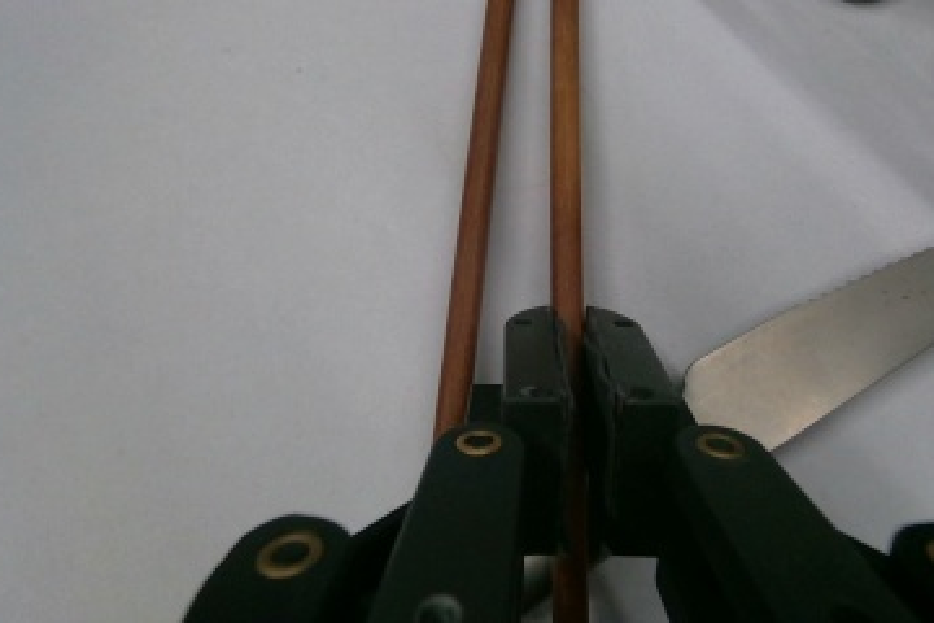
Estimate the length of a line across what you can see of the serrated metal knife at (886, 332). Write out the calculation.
Actual size ≈ 1.8 cm
Opposite edges: (857, 280), (903, 362)
Size in pixels = √((903 - 857)² + (362 - 280)²) = 94 px
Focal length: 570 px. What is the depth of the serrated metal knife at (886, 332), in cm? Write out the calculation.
Depth = focal length × actual size / size in pixels = 570 × 1.8 / 94 = 10.9 cm
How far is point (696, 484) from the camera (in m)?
0.06
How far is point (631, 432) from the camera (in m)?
0.07
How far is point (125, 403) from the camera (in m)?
0.11
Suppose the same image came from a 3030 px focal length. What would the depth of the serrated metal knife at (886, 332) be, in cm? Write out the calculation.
Depth = focal length × actual size / size in pixels = 3030 × 1.8 / 94 = 58.0 cm
